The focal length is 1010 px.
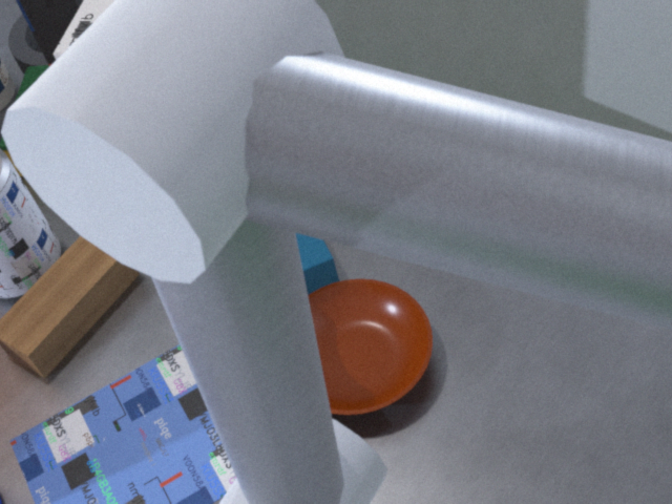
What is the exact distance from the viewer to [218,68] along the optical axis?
254 mm

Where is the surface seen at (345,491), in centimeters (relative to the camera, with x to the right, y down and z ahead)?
(0.5, 11.9, 50.5)

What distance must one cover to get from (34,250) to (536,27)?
48.6 cm

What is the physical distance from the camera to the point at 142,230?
26.8 centimetres

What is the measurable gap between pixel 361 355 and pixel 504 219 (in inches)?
18.50

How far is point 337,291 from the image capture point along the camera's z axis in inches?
29.08

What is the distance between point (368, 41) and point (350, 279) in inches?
18.18

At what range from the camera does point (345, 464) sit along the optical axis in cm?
50.7

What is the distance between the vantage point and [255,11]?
262 millimetres

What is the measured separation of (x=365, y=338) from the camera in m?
0.730

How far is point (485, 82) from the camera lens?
103.5cm

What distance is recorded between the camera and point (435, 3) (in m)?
1.000

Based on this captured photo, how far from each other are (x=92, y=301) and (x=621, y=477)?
400mm

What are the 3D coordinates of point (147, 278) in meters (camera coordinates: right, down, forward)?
(-0.149, 0.021, 0.800)
